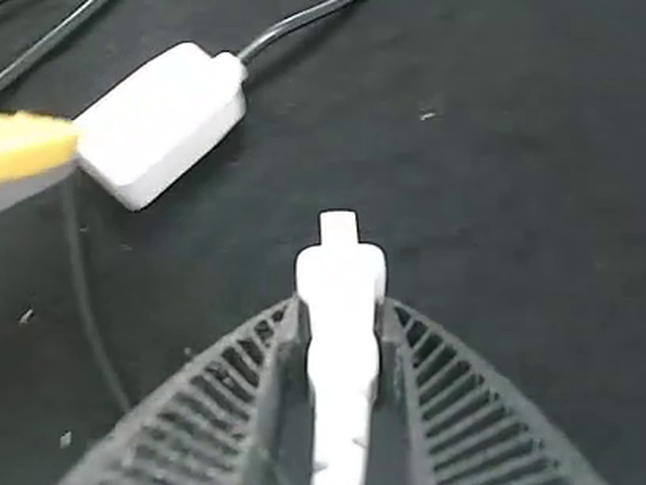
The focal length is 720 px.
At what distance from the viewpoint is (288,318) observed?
120 mm

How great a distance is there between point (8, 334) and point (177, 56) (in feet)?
0.314

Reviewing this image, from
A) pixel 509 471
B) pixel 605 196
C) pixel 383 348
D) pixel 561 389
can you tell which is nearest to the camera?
pixel 509 471

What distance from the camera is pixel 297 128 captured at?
0.240 m

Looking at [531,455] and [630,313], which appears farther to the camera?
[630,313]

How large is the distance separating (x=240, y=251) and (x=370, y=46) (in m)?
0.088

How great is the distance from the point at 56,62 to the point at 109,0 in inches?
1.19

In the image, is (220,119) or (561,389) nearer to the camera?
(561,389)

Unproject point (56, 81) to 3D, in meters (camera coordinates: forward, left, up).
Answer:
(0.247, 0.089, 0.054)

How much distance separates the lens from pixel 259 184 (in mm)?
233

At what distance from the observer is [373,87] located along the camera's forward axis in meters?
0.245

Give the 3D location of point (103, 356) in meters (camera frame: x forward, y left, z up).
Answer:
(0.214, 0.062, -0.032)

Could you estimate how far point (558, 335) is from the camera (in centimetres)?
21.3

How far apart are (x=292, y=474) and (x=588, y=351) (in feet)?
0.307

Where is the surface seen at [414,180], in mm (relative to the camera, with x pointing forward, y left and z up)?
(232, -30, 20)

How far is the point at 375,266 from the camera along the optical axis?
0.419 feet

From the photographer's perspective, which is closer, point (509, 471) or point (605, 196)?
point (509, 471)

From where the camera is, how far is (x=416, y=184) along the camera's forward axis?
23.2 cm

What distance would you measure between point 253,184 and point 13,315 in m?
0.079

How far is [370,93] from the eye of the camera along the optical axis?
0.801ft

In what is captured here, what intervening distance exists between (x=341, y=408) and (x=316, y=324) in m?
0.015

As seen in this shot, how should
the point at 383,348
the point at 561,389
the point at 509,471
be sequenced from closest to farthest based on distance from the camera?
the point at 509,471 → the point at 383,348 → the point at 561,389

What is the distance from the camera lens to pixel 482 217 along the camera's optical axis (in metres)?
0.228
